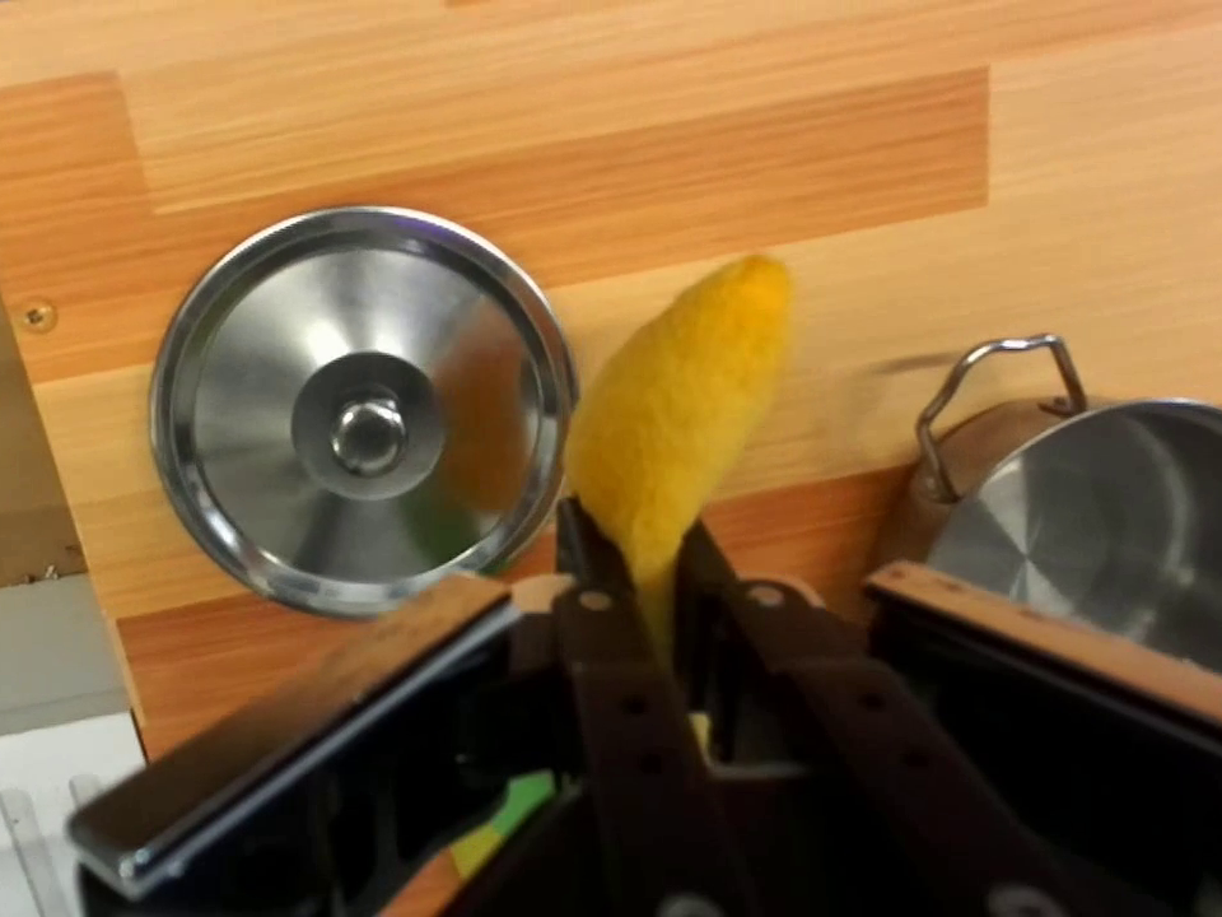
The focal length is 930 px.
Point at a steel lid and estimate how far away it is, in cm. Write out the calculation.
Pixel: (363, 380)
Edges: (164, 484), (558, 326)
Span in pixels = √((558 − 164)² + (484 − 326)²) = 424 px
Real span ≈ 10.0 cm
Distance from the camera = focal length × real span ÷ span in pixels = 930 × 10.0 ÷ 424 = 21.9 cm
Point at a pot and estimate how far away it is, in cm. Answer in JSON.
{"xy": [1105, 507], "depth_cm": 24.3}
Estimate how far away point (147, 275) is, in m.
0.213
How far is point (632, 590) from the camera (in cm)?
13.6
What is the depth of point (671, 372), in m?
0.142
